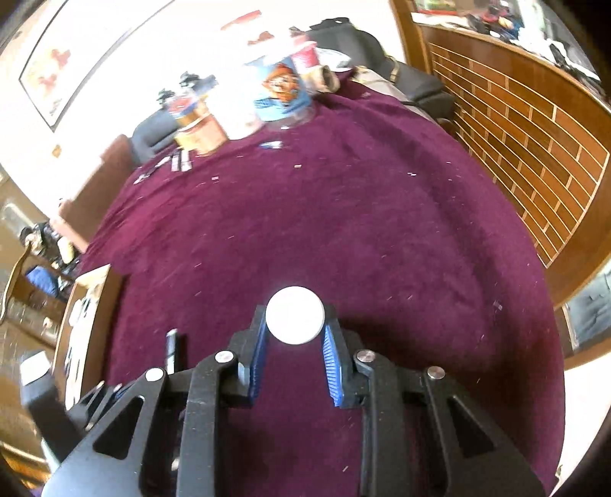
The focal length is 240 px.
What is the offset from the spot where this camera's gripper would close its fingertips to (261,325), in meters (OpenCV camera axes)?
(-0.015, -0.003, -0.029)

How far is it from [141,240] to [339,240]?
0.36 metres

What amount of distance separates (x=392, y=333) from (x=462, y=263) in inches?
3.19

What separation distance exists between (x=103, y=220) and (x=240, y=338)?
76.0 centimetres

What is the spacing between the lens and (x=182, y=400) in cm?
6.4

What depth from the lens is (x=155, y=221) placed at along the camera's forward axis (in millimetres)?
384

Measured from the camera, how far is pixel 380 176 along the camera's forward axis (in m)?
0.24

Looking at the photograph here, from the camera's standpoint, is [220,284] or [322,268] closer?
[322,268]

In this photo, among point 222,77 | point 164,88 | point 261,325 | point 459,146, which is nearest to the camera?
point 261,325

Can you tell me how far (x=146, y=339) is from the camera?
0.779 feet

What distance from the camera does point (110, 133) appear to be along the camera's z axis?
53.45 inches

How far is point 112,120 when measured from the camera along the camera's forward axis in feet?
4.16

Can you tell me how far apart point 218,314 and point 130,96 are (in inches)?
76.65

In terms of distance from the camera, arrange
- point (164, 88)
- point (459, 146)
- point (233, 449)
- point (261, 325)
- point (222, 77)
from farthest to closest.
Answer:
point (164, 88) → point (222, 77) → point (459, 146) → point (233, 449) → point (261, 325)

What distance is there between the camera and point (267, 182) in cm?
30.9

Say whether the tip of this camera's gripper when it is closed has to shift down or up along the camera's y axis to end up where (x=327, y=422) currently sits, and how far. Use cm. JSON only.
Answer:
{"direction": "down", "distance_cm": 8.5}

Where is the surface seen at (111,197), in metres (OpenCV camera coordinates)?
(-1.278, -0.373, 1.254)

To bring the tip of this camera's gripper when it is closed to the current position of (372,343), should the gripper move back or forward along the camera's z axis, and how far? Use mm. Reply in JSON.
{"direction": "forward", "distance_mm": 25}

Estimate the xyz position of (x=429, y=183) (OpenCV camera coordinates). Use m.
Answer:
(0.138, -0.068, 0.204)

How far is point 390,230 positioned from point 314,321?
0.441 ft

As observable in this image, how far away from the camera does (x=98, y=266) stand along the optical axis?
0.41 meters

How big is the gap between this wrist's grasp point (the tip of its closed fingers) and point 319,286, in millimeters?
71

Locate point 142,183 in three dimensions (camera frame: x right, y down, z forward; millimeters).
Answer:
(-442, -196, 565)

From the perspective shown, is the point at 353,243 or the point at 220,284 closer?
the point at 353,243

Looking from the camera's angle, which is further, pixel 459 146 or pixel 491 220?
pixel 459 146

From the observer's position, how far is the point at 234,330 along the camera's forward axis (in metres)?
0.20

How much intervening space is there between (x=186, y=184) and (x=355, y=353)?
1.439 feet
